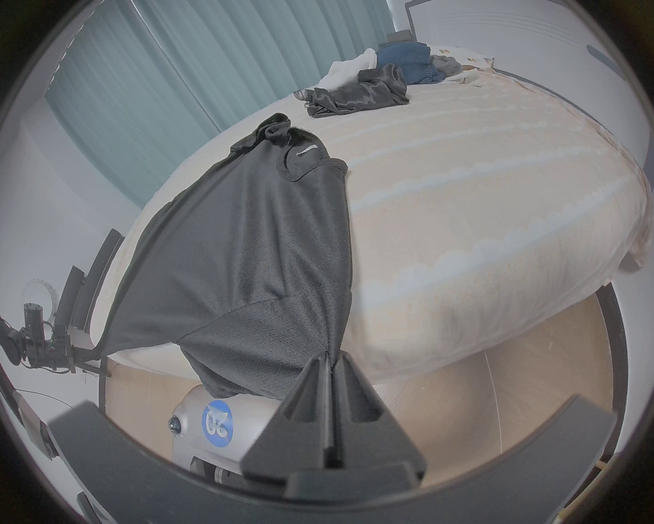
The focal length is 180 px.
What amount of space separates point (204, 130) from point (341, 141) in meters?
1.815

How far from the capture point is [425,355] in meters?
0.105

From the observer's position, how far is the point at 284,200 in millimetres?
168

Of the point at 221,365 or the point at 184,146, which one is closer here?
the point at 221,365

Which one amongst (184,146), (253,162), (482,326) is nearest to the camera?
(482,326)

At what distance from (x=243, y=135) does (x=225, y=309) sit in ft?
2.112

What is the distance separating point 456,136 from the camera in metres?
0.155

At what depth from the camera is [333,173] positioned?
0.512ft

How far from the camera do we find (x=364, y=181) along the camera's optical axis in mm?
158

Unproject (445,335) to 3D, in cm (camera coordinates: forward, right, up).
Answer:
(9.7, 7.8, -4.8)

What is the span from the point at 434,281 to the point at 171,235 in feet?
1.290

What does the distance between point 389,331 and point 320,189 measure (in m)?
0.125

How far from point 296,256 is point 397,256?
0.070m

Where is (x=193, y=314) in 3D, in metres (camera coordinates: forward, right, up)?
(0.145, -0.131, -0.051)

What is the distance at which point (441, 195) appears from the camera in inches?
4.81

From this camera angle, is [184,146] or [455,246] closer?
[455,246]

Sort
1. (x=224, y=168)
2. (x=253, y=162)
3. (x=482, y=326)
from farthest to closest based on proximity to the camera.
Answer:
(x=224, y=168) → (x=253, y=162) → (x=482, y=326)

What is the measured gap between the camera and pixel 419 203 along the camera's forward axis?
0.125m

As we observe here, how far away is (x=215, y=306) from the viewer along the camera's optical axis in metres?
0.140

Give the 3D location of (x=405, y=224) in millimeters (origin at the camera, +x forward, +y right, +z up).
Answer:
(120, 57, 27)

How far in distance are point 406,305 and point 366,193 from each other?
0.331ft

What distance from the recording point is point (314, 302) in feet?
0.349

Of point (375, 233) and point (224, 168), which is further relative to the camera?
point (224, 168)
